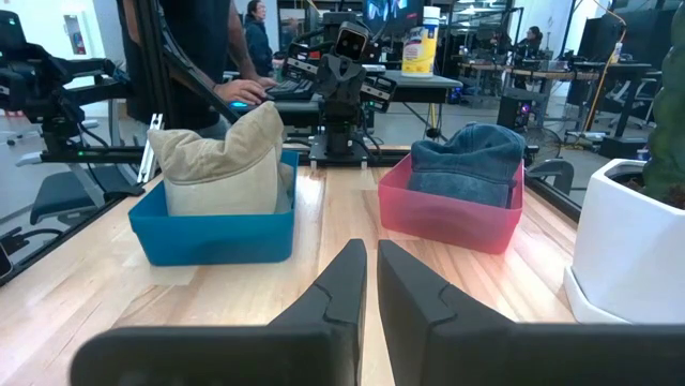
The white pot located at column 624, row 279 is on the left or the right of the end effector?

right

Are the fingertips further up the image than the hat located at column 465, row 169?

Nope

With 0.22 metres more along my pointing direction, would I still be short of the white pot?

Nope

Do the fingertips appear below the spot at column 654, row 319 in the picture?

Nope

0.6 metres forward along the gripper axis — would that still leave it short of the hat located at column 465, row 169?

Nope

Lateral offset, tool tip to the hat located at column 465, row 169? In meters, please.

0.169 to the right

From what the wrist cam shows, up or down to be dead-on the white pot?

down

